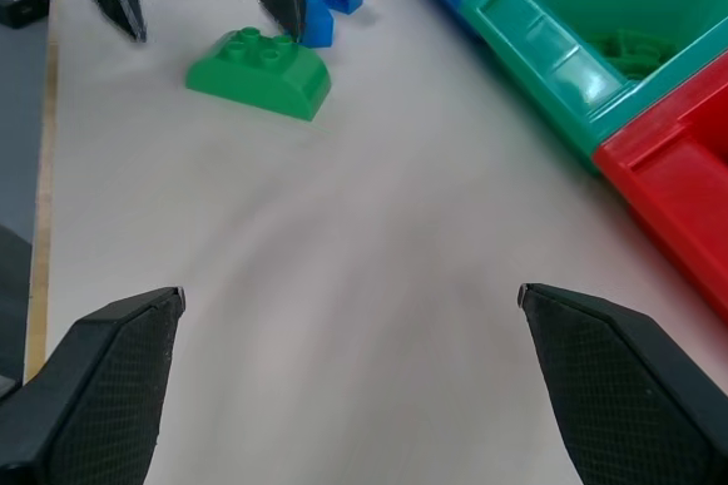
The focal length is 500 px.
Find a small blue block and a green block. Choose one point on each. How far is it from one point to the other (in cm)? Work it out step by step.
Small blue block: at (317, 36), depth: about 26.2 cm
Green block: at (272, 74), depth: about 21.4 cm
Difference in the image plane: about 4.3 cm
Depth difference = 26.2 - 21.4 = 4.8 cm
Distance = sqrt(difference in the image plane^2 + depth difference^2) = sqrt(4.3^2 + 4.8^2) = 6.4 cm
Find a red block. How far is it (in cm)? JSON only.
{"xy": [670, 162], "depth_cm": 17.1}
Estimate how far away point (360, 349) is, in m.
0.156
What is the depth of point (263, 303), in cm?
16.4
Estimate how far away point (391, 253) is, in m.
0.182
